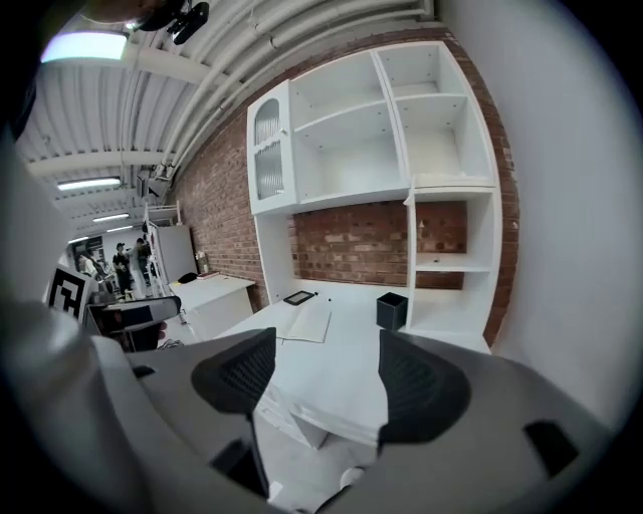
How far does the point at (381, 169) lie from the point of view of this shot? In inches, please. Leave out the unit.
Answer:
25.1
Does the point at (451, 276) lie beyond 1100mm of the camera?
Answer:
No.
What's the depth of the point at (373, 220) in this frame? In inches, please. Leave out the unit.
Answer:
30.5
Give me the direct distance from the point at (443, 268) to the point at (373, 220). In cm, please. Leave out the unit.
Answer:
44.7
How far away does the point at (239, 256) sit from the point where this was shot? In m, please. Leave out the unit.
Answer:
1.442
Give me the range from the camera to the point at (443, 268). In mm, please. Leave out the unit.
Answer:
411
